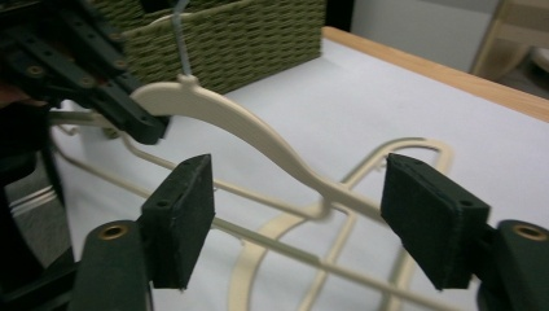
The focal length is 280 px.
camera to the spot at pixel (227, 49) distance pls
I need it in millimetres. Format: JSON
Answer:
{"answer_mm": 398}
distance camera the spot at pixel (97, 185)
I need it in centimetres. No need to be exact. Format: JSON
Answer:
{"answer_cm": 31}
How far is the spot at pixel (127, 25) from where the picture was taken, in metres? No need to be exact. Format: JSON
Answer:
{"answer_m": 0.53}
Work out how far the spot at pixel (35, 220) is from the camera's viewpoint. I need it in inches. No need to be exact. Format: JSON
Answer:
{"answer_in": 41}
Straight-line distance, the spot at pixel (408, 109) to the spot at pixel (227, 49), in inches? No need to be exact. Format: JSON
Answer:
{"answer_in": 10}
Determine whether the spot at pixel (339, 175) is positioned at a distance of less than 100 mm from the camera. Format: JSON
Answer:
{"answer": false}
